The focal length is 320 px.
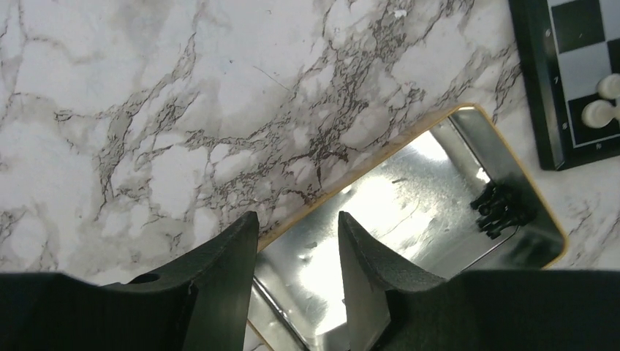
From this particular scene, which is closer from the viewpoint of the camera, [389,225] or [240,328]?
[240,328]

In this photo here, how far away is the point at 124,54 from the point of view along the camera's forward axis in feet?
0.743

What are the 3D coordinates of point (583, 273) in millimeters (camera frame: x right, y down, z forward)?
(30, 10, 35)

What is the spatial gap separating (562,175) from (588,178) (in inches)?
0.77

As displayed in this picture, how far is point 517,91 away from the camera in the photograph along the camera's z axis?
22.9 cm

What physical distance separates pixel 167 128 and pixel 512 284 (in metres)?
0.242

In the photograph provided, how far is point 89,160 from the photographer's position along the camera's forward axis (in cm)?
23.5

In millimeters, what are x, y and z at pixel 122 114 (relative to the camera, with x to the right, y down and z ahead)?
(-140, -48, 231)

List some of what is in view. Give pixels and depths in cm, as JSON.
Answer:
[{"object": "tin", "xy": [398, 201], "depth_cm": 23.8}]

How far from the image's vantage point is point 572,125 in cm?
21.5

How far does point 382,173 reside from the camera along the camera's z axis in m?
0.236

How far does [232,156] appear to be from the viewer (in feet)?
0.769

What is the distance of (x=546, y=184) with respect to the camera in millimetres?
236

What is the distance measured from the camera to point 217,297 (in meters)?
0.085

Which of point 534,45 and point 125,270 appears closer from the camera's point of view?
point 534,45

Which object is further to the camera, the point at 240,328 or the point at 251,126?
the point at 251,126

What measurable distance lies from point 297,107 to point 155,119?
10.5cm

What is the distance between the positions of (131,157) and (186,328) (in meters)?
0.208
